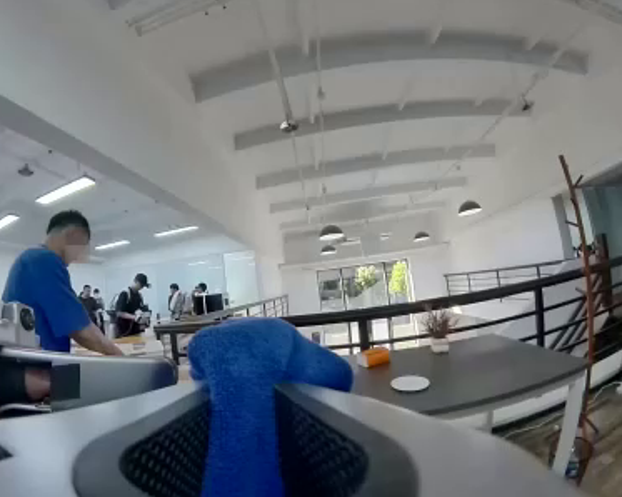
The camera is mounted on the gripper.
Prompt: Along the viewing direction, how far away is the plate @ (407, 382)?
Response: Close to 0.97 m.

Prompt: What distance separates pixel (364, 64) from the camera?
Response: The depth is 2.48 m.

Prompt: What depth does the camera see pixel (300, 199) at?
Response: Its depth is about 6.27 m.

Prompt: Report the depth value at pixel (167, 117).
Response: Roughly 2.09 m from the viewpoint.

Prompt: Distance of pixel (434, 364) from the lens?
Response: The depth is 1.14 m.

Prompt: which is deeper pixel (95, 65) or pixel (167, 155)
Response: Pixel (167, 155) is the farther one.

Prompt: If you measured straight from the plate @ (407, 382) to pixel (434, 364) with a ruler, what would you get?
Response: About 0.25 m.

